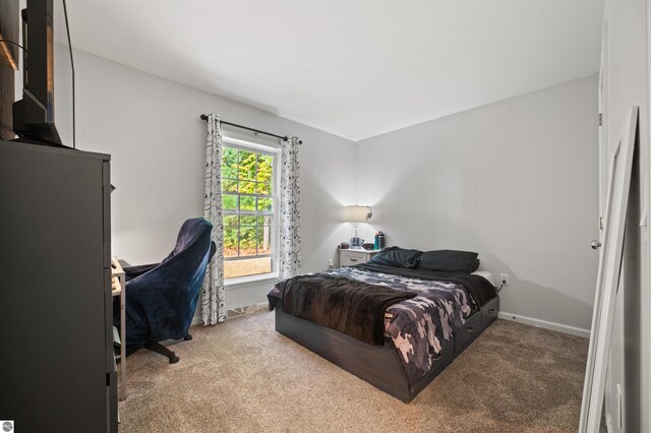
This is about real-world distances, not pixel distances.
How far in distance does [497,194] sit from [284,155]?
2749 mm

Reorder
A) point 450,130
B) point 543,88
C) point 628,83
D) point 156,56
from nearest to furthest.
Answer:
1. point 628,83
2. point 156,56
3. point 543,88
4. point 450,130

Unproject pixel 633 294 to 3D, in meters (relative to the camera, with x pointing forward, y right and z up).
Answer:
(0.92, 1.01, -0.26)

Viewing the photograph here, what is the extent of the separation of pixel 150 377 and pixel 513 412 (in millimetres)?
2401

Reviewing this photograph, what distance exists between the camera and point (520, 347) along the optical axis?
8.23 ft

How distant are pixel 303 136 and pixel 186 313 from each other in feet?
9.44

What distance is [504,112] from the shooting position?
10.9ft

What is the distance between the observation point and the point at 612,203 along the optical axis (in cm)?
107

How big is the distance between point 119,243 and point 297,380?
207 cm

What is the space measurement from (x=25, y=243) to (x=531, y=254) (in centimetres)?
388

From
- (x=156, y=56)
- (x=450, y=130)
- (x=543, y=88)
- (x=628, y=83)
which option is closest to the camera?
(x=628, y=83)

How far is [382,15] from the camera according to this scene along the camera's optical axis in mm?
2008

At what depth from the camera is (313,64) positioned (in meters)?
2.65

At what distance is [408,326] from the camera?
6.04 ft

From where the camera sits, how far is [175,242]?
3006 mm

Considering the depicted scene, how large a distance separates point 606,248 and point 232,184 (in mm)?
3362

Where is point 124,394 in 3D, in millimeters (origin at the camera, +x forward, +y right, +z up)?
(1771, -1272, -1131)

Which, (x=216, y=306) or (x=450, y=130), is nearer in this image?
(x=216, y=306)

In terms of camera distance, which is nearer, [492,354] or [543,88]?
[492,354]

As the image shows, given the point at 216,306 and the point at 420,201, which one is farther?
the point at 420,201

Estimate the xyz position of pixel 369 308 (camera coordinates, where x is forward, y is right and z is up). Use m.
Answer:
(1.98, 0.31, -0.65)

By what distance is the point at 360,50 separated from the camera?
2.42 m

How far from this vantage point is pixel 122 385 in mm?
1784
